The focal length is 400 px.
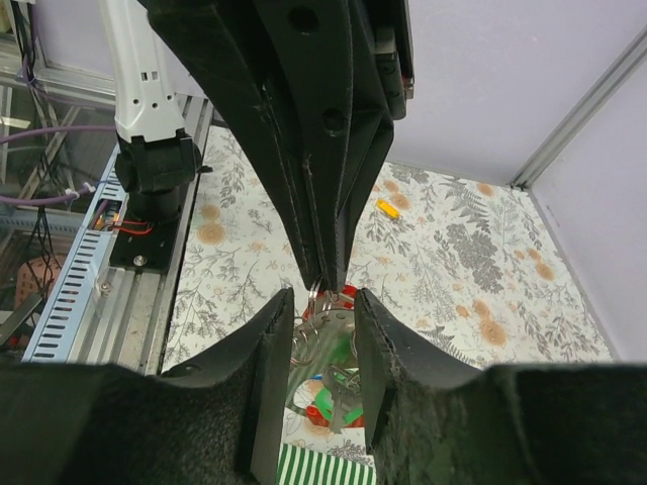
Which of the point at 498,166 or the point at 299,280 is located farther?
the point at 498,166

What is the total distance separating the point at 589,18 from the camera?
675 millimetres

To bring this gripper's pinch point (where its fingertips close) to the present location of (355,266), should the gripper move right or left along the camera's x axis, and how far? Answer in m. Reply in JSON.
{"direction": "right", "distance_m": 0.044}

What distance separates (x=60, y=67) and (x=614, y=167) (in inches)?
40.23

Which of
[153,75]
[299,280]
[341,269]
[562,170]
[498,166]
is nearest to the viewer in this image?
[341,269]

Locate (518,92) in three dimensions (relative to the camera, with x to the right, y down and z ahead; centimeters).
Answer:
(37.8, -30.6, 77.7)

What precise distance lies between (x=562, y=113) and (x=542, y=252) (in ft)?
0.98

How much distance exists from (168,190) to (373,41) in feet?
1.36

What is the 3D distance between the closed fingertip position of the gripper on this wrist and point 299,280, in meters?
0.41

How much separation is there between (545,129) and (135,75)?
810mm

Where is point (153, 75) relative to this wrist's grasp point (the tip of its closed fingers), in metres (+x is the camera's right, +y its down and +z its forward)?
(-0.180, -0.197, 0.258)

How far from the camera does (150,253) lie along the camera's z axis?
0.51 metres

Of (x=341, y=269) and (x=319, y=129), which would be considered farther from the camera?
(x=341, y=269)

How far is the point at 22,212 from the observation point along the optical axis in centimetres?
93.8

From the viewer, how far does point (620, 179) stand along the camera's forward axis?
0.72 m

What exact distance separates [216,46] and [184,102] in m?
0.70

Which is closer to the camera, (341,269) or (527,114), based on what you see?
(341,269)

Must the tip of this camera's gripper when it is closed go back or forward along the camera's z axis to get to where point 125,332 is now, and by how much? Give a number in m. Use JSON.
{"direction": "forward", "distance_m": 0.296}

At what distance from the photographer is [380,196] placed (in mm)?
731

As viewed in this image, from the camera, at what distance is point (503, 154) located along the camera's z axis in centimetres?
89.6

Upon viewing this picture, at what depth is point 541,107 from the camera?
806 millimetres

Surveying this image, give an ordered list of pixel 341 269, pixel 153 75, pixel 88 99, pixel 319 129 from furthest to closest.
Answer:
pixel 88 99, pixel 153 75, pixel 341 269, pixel 319 129

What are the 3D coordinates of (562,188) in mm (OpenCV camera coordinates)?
(511, -127, 850)

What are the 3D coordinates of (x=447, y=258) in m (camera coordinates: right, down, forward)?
(0.207, 0.019, 0.682)

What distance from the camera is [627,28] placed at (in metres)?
0.69

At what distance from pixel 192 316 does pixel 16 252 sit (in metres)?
0.74

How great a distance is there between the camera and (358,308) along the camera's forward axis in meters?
0.14
